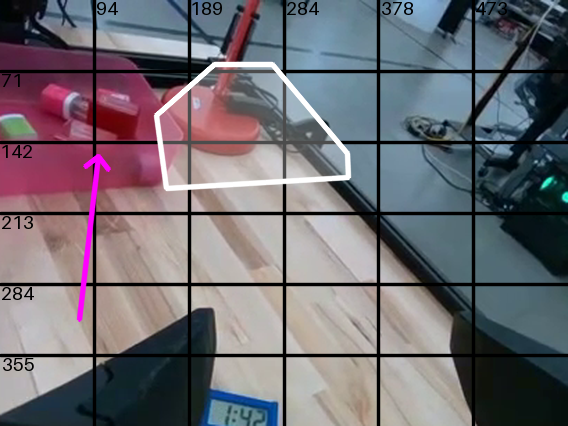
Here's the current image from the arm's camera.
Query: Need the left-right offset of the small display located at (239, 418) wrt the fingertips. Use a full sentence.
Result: To line the gripper up with the small display located at (239, 418), it needs to move 0.052 m left.
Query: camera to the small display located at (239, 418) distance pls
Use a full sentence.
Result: The range from the camera to the small display located at (239, 418) is 0.343 m.
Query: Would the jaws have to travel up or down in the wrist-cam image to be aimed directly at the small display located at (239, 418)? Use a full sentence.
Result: To point right at the small display located at (239, 418), the image-frame shift for the gripper is down.
